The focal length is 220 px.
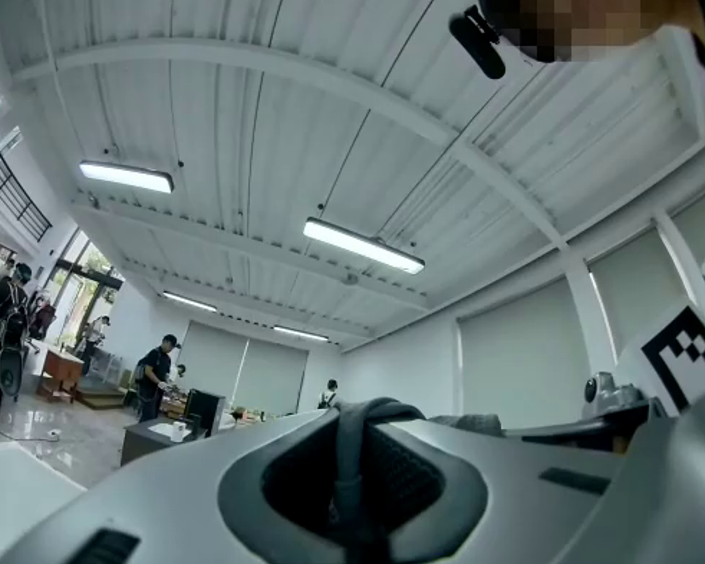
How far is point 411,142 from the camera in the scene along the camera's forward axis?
1412mm

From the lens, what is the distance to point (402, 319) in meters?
3.790

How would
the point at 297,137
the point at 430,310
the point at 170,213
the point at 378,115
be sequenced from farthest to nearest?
the point at 430,310 → the point at 170,213 → the point at 297,137 → the point at 378,115

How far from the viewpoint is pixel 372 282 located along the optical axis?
2936 millimetres

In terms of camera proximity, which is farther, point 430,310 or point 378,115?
point 430,310

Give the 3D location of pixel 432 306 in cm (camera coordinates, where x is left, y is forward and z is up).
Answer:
(-119.0, 309.5, -35.2)

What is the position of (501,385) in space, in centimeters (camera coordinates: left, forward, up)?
(-170.8, 203.3, -114.2)

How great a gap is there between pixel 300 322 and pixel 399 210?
3.196m

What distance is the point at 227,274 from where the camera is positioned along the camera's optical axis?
3.374m

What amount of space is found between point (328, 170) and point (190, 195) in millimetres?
1561

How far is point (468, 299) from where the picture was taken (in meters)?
2.821

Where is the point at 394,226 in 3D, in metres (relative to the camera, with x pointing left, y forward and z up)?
(-0.417, 2.139, 0.564)

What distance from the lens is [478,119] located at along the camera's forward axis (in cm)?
101.1

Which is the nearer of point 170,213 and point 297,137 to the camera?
point 297,137

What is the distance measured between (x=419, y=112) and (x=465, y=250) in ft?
5.157

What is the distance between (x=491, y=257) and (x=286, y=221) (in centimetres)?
233.6

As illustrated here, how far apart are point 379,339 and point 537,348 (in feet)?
10.346

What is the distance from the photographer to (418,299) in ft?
10.318

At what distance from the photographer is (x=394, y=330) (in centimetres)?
417.2

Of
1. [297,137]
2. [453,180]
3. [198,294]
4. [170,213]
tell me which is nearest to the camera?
[297,137]

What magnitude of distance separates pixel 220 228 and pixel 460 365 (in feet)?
11.611

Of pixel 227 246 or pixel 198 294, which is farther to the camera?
pixel 198 294

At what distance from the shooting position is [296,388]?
4858mm
